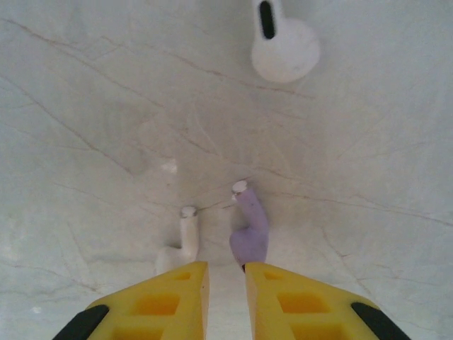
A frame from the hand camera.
What two moves in the plane at right angles to the fingers would put the TCP in line with the pale purple earbud at [250, 227]?
9 mm right, then 9 mm up.
For the fingers to point straight at the white earbud at [189, 237], how much horizontal and vertical travel is needed?
14 mm left, then 6 mm up.
How much farther forward along the tool axis is the pale purple earbud at [250, 227] than the fingertips?
14 mm.
What is the depth gap between the gripper fingertips and the white earbud at [189, 237], along the approach direction only?
13 mm.
